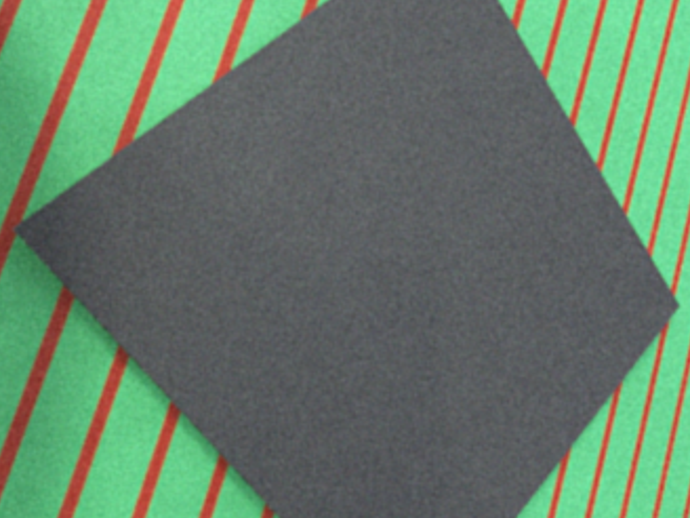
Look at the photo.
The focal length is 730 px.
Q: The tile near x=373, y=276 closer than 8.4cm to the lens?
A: nope
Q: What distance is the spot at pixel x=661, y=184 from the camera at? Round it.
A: 17cm
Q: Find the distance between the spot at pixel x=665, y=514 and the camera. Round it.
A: 16cm
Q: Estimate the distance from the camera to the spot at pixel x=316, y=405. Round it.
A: 12cm
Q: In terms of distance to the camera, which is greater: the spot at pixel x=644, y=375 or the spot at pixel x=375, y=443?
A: the spot at pixel x=644, y=375
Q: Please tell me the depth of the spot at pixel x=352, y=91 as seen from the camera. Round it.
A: 13cm
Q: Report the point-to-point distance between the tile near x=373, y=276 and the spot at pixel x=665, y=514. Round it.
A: 9cm
